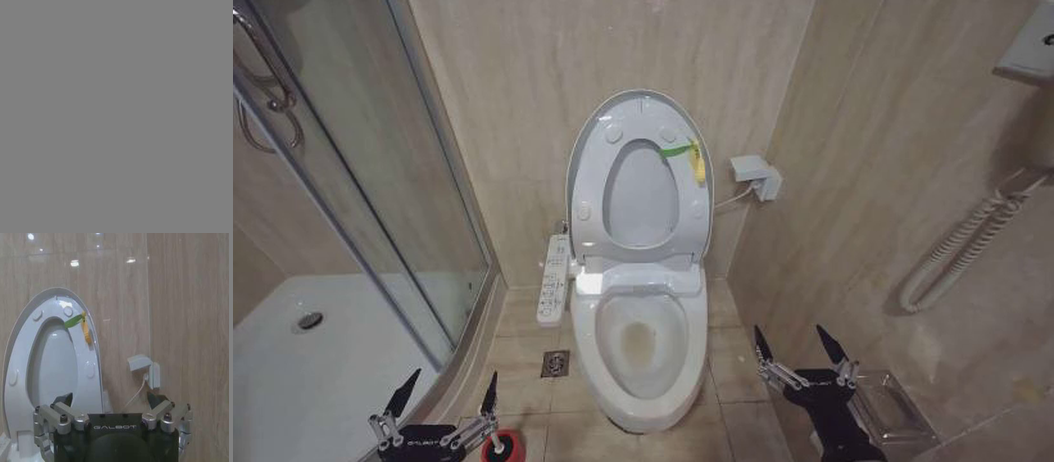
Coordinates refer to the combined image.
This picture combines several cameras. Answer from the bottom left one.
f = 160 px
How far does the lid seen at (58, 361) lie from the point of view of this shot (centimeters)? That's 63.8 cm.
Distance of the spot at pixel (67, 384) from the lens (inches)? The camera is 25.0 in from the spot at pixel (67, 384).
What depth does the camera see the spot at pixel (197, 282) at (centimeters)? Roughly 48.7 cm.
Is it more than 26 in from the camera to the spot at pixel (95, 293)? Yes.
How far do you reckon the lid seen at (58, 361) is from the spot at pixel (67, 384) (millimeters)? Best guess: 81 mm.
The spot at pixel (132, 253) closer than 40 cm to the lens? No.
